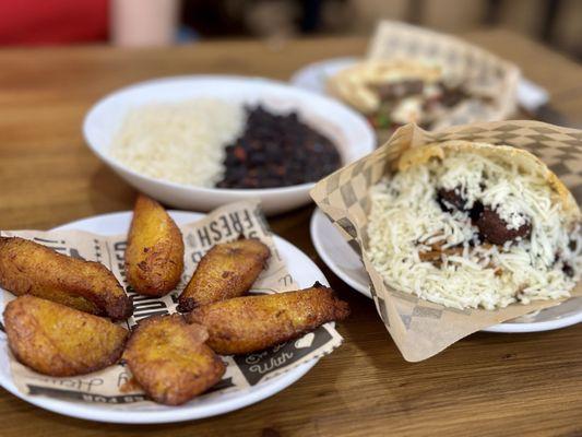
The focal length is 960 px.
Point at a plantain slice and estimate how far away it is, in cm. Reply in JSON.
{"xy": [266, 318], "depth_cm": 50.4}
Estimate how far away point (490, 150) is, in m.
0.580
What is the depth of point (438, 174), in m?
0.598
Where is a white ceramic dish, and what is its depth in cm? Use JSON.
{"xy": [229, 91], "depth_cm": 77.8}
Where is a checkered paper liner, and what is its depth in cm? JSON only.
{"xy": [454, 68], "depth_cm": 85.0}
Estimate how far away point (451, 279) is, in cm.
55.8
